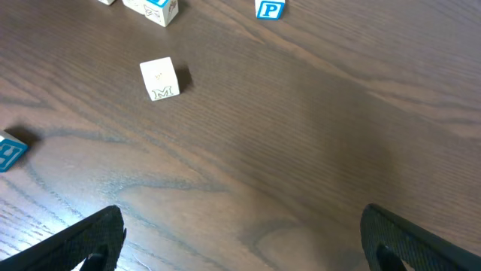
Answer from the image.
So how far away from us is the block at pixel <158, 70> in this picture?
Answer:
9.4 in.
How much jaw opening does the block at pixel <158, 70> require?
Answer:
1.2 in.
